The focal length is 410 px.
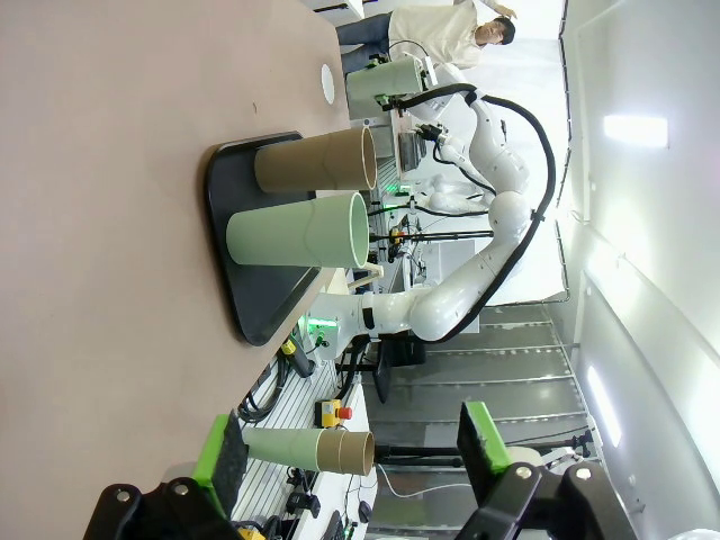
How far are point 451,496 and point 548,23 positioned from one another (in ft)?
11.778

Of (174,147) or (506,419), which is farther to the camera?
(506,419)

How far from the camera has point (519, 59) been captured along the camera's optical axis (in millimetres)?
2728

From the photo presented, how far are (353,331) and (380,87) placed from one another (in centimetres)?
61.8

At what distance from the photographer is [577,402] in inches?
140.84

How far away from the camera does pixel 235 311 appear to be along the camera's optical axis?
47.4 cm

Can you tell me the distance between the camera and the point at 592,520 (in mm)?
76

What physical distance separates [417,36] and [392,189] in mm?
1130

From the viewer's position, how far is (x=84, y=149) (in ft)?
0.854

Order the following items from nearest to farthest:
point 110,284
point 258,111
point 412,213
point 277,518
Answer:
point 110,284
point 258,111
point 277,518
point 412,213

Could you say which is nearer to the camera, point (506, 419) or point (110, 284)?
point (110, 284)

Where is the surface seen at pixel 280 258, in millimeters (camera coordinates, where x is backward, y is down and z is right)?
(-451, -22, -82)

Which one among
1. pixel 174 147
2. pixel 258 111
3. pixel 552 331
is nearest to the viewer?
pixel 174 147

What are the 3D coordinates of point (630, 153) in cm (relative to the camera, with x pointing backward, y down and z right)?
(-238.9, -90.1, 200.1)

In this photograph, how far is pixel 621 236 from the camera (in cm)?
272.9

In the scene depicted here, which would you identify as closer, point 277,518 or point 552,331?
point 277,518

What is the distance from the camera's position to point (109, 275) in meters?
0.292

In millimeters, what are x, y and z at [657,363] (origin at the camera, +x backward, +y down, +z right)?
(-2187, 582, 2055)

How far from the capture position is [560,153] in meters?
3.025

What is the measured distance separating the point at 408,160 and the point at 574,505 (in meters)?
2.390

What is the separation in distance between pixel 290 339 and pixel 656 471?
9.083 feet

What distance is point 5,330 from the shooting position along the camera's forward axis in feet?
0.622

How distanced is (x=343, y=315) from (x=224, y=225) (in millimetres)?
627
